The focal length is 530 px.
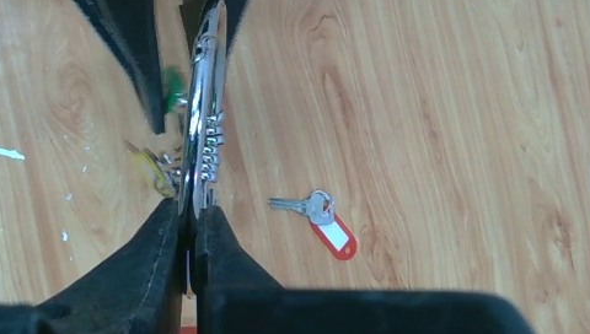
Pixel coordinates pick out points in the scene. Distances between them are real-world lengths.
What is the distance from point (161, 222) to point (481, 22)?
43.3 cm

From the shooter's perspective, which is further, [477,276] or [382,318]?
[477,276]

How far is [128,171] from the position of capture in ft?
1.158

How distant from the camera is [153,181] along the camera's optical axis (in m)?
0.361

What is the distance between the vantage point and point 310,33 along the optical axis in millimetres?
415

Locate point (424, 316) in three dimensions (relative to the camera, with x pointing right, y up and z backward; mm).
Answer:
(8, -9, -35)

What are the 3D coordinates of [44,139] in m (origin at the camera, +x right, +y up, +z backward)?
(-0.166, 0.018, -0.329)

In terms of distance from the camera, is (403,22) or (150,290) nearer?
(150,290)

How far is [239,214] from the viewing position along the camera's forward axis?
388 millimetres

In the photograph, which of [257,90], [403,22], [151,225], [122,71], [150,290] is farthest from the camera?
[403,22]

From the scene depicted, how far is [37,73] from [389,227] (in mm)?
292

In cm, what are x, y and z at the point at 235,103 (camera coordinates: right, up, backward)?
(-4.5, 4.7, -38.8)

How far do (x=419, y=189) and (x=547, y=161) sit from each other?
140 mm

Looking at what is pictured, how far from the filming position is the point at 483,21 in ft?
1.598

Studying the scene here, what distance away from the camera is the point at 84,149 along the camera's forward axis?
1.117 feet

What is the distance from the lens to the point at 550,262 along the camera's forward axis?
0.514 meters

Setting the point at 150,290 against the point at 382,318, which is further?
the point at 150,290

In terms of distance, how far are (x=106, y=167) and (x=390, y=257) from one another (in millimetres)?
236

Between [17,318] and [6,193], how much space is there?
0.333 meters

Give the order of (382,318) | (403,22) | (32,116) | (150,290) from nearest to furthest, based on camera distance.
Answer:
(382,318) < (150,290) < (32,116) < (403,22)

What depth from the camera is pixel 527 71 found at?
1.663ft

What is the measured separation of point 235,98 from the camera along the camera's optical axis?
388mm

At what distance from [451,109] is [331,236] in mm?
155
